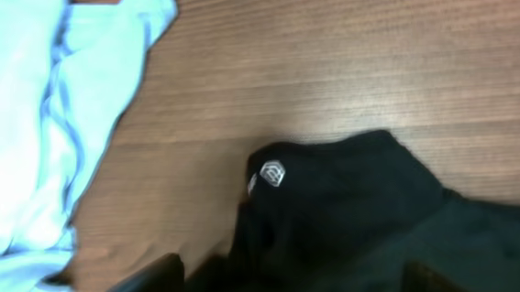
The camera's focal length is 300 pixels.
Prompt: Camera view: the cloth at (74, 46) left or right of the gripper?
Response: left

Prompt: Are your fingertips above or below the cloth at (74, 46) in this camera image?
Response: below

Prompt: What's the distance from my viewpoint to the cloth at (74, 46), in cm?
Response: 25

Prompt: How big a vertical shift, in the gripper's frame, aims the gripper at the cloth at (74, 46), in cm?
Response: 5 up

